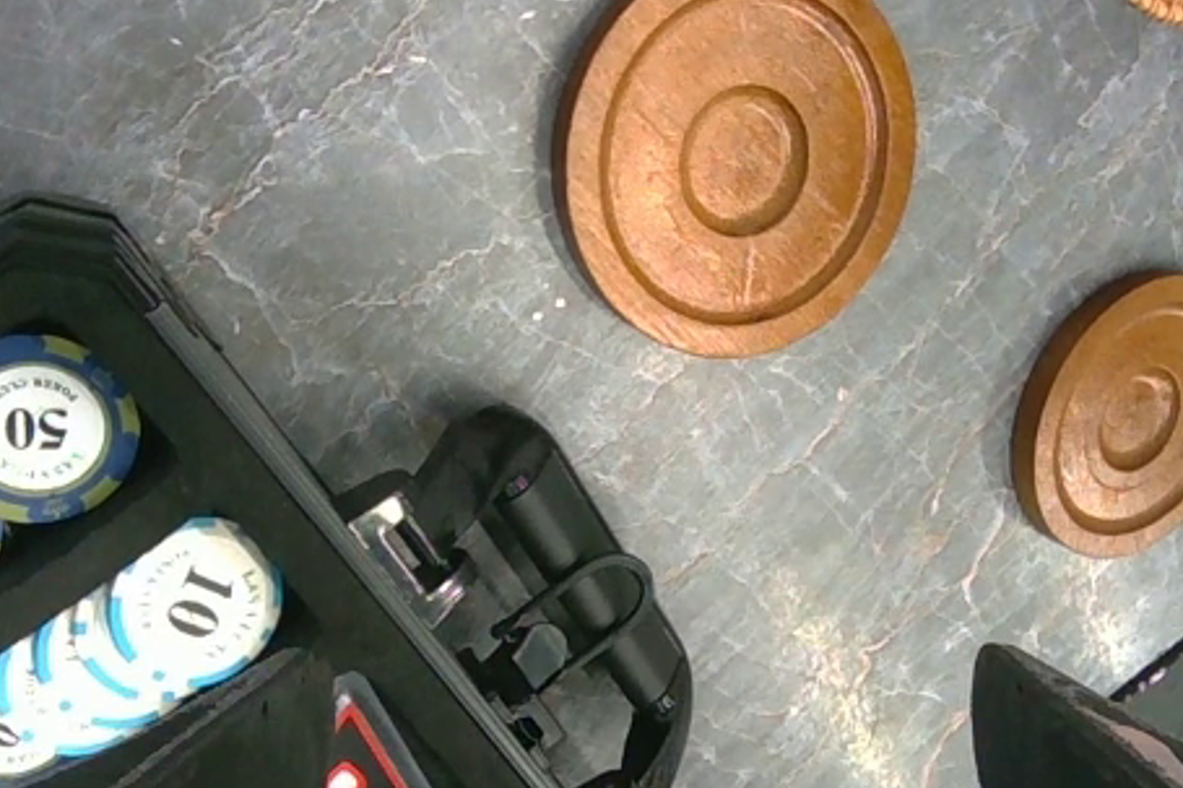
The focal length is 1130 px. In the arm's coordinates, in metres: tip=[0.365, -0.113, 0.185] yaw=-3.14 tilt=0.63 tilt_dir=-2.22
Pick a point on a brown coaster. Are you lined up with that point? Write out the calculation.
Brown coaster: at (744, 105)
Going straight down, the gripper lands at: (382, 359)
Gap right in the picture: about 0.103 m
Gap up in the picture: about 0.062 m
Picture right, in the arm's axes = (cos(yaw), sin(yaw)) = (cos(-3.14), sin(-3.14)) = (-1.000, -0.002)
Picture up, in the arm's axes = (-sin(yaw), cos(yaw)) = (0.002, -1.000)
Move = gap right * picture right + gap up * picture up = 0.103 * (-1.000, -0.002) + 0.062 * (0.002, -1.000) = (-0.103, -0.062) m
New position = tip + move = (0.365, -0.113) + (-0.103, -0.062) = (0.262, -0.175) m
Length of the move = sqrt((-0.103)^2 + (-0.062)^2) = 0.120 m
Lined up (within 0.02 m)? 0.120 >= 0.02, so no
